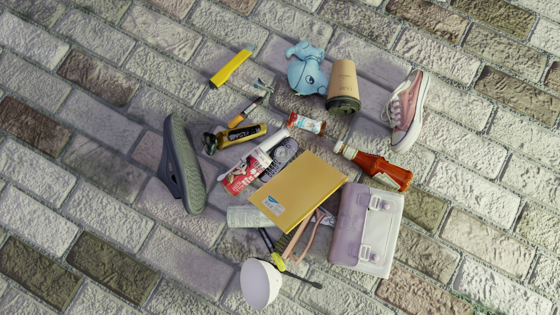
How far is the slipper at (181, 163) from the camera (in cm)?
99.9
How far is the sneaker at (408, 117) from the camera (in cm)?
101.5
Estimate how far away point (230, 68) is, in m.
1.085
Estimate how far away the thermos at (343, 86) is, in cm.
103.8
